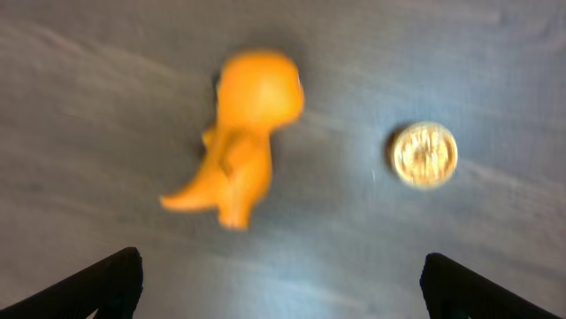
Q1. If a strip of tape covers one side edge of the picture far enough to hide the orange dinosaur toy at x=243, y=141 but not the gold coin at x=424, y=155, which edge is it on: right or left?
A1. left

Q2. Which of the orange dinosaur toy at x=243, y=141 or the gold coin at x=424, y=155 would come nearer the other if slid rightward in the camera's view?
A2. the orange dinosaur toy

